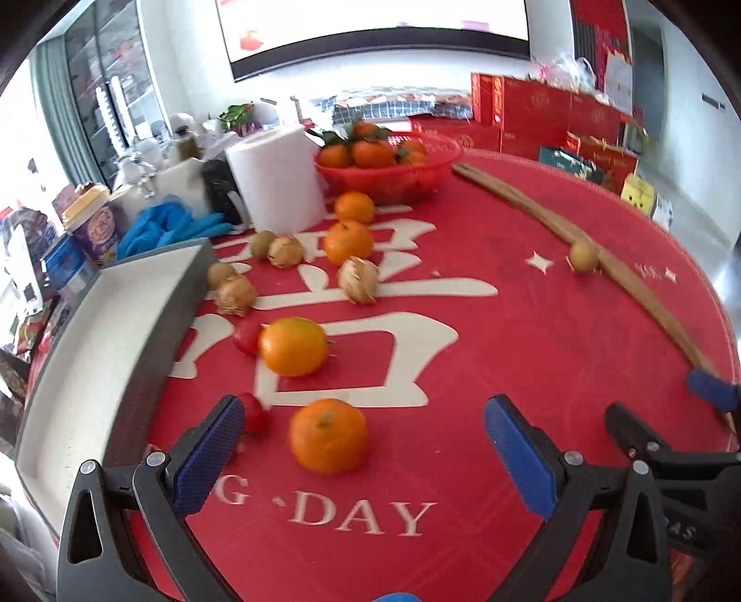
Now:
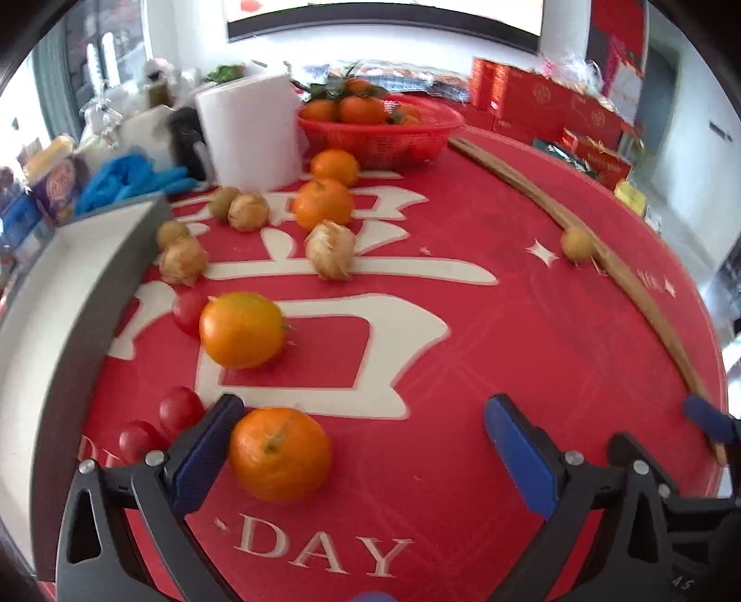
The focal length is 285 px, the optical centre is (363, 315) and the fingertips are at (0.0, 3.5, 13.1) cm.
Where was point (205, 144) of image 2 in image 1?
[238, 193]
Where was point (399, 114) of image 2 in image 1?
[405, 151]
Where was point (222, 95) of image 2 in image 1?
[249, 151]
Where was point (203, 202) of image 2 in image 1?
[242, 243]
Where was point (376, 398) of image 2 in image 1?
[402, 392]
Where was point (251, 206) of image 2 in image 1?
[287, 247]
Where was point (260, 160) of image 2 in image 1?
[288, 205]
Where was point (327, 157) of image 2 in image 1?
[347, 201]
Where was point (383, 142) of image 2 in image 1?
[393, 181]
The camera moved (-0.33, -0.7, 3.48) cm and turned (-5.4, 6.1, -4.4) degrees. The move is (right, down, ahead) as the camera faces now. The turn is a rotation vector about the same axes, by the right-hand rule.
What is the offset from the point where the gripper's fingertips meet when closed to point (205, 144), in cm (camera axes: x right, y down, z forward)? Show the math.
Same point in image 1: (238, 193)
Lens distortion: too large to triangulate
Estimated depth: about 19.0 cm
Right of the camera: about -14.1 cm
Down from the camera: about -15.2 cm
From the fingertips = (right, down, depth) - fingertips = (-14.1, -15.2, 19.0) - (0.0, 3.5, 13.1) = (-14.1, -18.7, 5.9) cm
Between the fingers? no
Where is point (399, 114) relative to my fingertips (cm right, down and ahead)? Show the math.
Same point in image 1: (405, 151)
Lens distortion: too large to triangulate
Estimated depth: about 23.2 cm
Right of the camera: about 3.6 cm
Down from the camera: about -20.2 cm
From the fingertips = (right, down, depth) - fingertips = (3.6, -20.2, 23.2) - (0.0, 3.5, 13.1) = (3.6, -23.7, 10.1) cm
Between the fingers? no
